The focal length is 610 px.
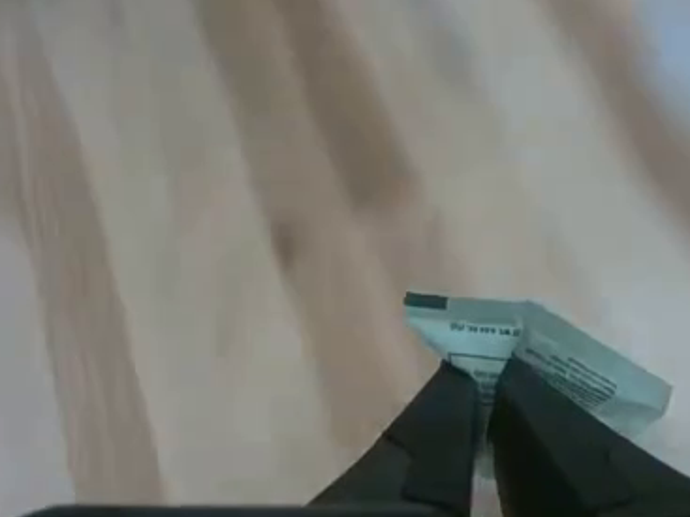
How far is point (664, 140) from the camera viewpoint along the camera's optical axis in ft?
0.86

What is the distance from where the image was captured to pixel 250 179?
0.33 meters

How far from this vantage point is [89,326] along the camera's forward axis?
1.085ft

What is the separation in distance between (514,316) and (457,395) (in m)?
0.02

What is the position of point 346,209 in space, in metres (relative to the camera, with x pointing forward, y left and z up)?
(0.304, -0.002, 0.024)

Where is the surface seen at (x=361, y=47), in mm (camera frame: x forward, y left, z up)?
(327, -10, 111)

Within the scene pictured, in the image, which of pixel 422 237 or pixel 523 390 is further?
pixel 422 237

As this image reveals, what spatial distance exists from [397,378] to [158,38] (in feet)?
0.80

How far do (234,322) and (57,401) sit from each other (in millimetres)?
101

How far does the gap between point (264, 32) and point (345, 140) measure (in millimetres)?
86

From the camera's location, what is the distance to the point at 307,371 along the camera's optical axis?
287mm

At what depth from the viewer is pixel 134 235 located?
338 millimetres

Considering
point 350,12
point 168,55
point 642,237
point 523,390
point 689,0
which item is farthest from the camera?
point 168,55

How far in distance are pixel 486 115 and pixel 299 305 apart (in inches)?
5.08

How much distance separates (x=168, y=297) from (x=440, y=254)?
0.459 ft

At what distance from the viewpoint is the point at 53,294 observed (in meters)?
0.34

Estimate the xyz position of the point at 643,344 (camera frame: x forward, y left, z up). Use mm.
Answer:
(243, -126, -36)

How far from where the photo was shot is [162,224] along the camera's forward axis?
1.097 ft

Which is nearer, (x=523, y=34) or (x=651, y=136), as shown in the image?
(x=651, y=136)

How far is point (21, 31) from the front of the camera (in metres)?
0.41

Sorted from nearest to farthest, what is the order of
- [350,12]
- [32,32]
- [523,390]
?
[523,390] < [350,12] < [32,32]

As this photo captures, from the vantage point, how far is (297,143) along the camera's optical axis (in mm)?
323

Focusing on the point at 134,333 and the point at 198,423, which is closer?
the point at 198,423
